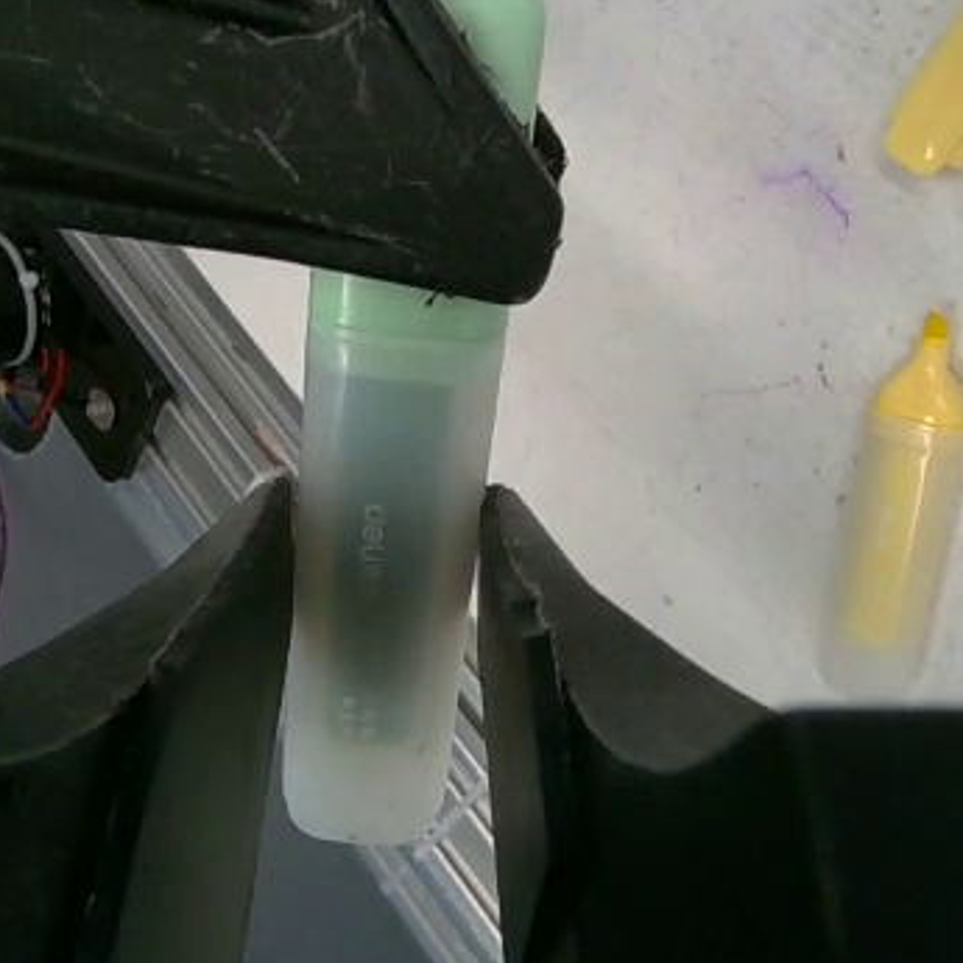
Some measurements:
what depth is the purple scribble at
about 0.283 metres
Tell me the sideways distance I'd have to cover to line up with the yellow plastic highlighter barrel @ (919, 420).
0.122 metres right
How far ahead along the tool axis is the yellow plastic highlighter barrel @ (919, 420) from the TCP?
about 0.078 metres
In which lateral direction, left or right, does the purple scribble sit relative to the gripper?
right
